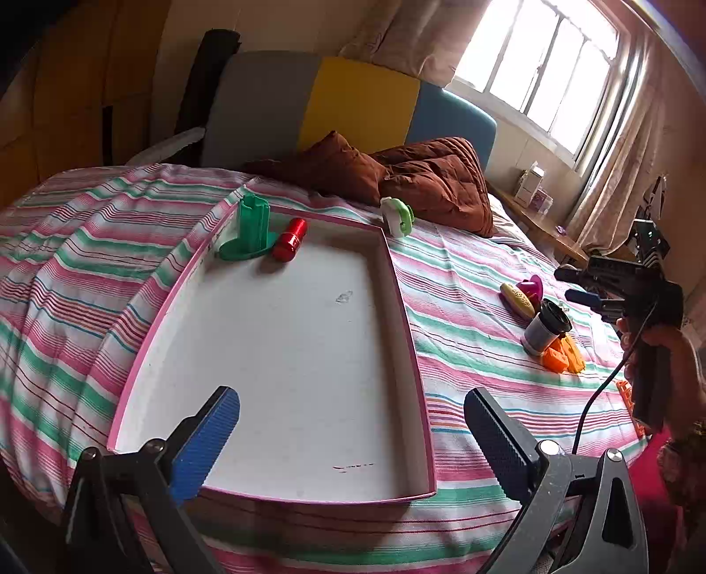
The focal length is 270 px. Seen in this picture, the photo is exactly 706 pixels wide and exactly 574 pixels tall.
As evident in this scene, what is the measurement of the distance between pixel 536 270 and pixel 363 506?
640 mm

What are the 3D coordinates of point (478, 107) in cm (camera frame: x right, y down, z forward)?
(64.5, -101.4, 96.8)

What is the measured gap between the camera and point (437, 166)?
0.563m

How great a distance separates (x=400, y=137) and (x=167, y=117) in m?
1.145

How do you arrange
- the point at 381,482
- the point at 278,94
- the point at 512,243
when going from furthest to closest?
the point at 278,94, the point at 512,243, the point at 381,482

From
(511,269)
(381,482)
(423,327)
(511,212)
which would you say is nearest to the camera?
(381,482)

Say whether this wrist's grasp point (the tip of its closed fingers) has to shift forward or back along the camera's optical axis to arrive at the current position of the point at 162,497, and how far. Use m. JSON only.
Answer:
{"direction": "back", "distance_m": 0.088}

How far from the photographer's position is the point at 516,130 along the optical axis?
1028mm

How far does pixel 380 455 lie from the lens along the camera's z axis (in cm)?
16.3

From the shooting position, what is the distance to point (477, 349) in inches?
10.98

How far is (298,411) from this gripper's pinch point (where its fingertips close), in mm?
65

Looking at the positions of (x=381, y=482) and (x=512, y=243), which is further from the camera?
(x=512, y=243)

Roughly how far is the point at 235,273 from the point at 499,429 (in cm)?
25.1

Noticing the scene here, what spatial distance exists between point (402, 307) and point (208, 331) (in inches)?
6.43

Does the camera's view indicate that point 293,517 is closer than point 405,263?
Yes

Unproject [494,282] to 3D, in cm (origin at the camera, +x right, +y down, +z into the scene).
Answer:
(24.8, -4.5, 41.9)

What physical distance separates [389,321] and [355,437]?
0.115 m

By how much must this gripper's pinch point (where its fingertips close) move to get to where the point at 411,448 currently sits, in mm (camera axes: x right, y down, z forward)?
(42, 60, 33)

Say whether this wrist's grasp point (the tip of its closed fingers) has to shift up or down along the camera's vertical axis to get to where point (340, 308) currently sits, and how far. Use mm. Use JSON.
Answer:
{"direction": "up", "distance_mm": 35}

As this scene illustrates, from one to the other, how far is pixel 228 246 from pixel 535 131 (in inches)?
66.41

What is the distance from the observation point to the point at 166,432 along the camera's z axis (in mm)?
131

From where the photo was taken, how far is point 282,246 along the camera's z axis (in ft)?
0.867

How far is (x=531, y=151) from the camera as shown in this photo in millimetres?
1092

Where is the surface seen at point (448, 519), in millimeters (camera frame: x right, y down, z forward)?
(68, 145, 136)

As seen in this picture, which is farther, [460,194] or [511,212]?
[511,212]

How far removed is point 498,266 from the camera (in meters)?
0.467

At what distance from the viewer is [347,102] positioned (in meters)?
0.760
